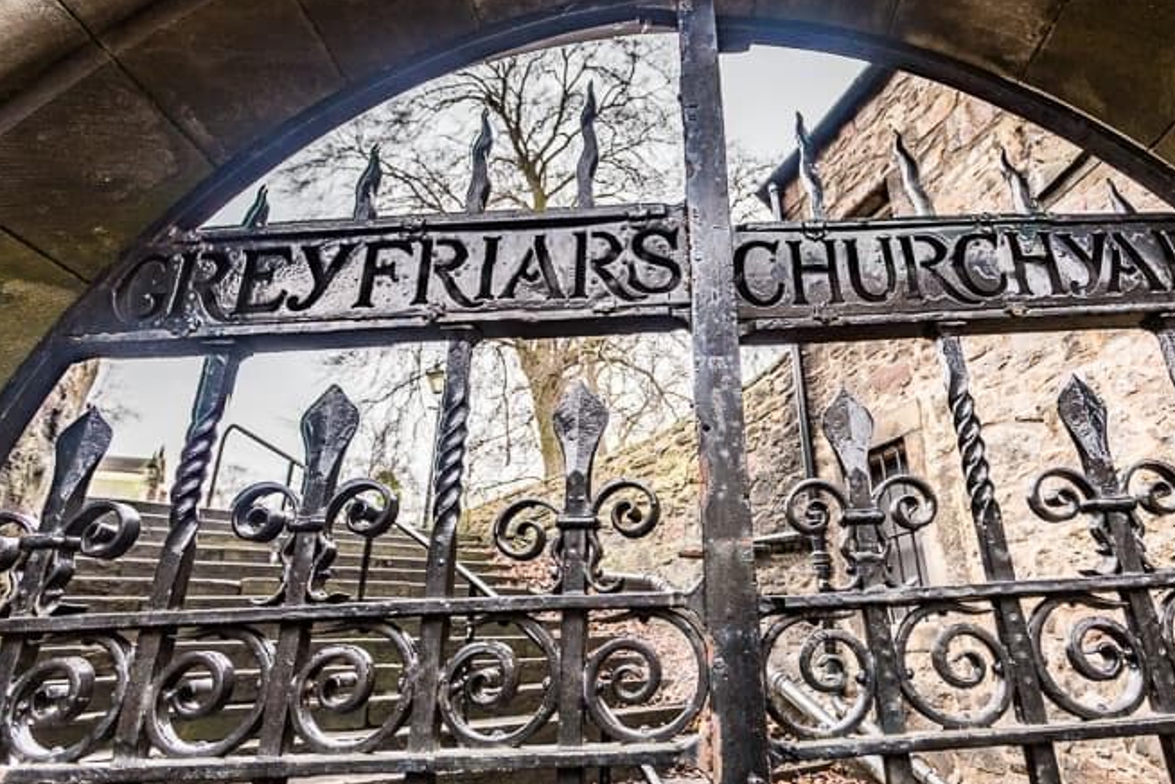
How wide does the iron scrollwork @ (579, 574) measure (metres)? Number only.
0.33

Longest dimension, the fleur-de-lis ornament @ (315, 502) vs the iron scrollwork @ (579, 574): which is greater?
iron scrollwork

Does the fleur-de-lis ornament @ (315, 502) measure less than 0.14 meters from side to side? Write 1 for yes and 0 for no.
0

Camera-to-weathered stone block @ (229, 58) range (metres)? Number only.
1.47

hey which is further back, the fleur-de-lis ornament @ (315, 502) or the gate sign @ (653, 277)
gate sign

